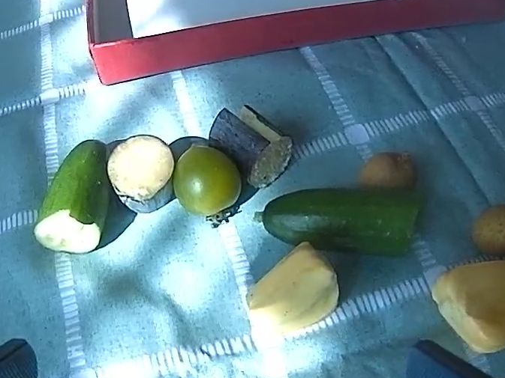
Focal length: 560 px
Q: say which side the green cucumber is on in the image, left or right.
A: right
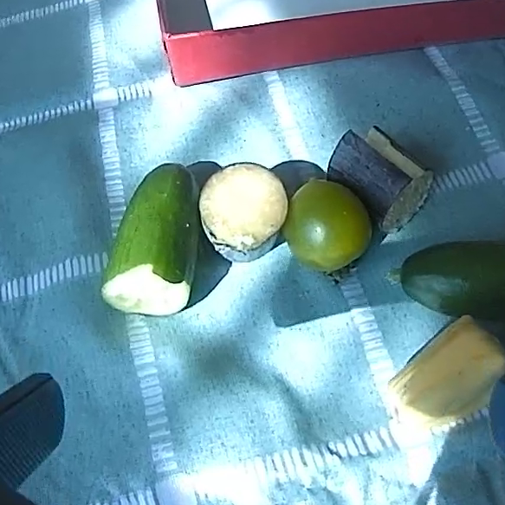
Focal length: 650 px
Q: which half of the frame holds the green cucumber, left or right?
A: left
